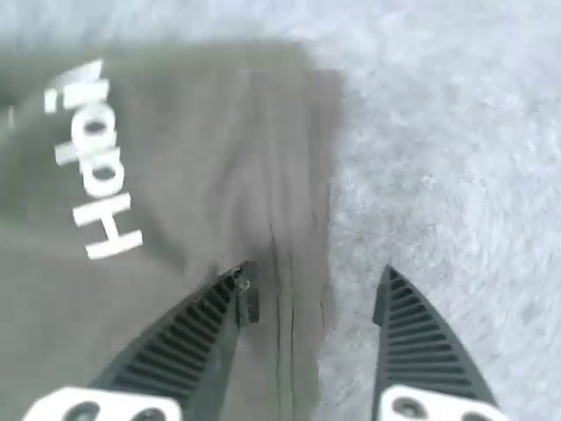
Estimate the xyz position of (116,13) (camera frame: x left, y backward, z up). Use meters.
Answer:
(0.065, -0.149, 0.074)

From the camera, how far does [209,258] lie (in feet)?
0.529

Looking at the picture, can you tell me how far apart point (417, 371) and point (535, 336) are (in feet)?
0.772

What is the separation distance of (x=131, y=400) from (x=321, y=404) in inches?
6.58

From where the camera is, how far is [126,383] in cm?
7.7

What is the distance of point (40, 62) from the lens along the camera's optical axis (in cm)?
13.8

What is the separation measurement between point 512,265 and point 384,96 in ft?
0.472

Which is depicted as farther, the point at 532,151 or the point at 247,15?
the point at 532,151

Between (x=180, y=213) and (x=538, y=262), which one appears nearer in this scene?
(x=180, y=213)

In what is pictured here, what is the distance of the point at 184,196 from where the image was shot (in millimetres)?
154

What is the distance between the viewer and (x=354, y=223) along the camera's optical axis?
0.205 m

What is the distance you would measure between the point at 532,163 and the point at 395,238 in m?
0.108

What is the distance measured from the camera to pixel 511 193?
0.244 meters

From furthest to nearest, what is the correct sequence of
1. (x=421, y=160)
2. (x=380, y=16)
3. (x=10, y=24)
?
(x=421, y=160) > (x=380, y=16) > (x=10, y=24)

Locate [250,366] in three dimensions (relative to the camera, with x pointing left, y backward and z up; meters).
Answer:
(0.019, -0.194, -0.076)

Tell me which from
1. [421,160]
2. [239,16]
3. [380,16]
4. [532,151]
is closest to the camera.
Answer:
[239,16]

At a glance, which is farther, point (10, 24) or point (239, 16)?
point (239, 16)

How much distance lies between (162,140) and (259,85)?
0.143 ft

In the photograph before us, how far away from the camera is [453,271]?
9.27 inches

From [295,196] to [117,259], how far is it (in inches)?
2.92

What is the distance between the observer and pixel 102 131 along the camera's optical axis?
0.461 feet

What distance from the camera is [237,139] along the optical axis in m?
0.157

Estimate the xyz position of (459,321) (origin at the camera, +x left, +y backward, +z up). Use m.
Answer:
(-0.105, -0.243, -0.068)
